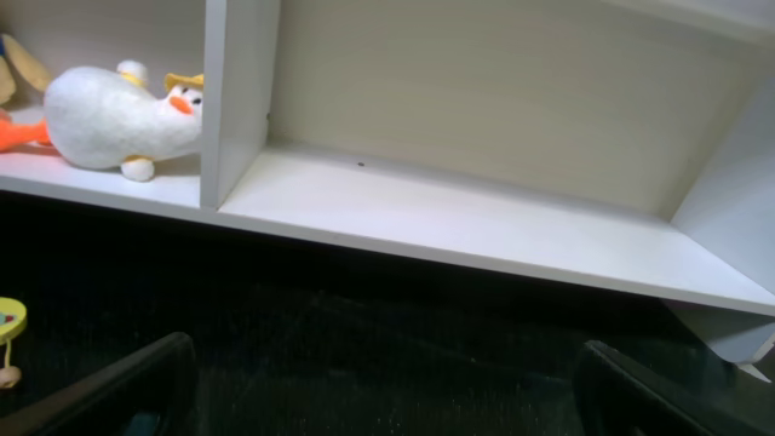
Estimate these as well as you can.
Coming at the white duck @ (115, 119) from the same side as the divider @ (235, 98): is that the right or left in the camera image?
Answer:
right
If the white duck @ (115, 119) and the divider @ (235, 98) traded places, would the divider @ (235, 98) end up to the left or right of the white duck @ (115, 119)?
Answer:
left
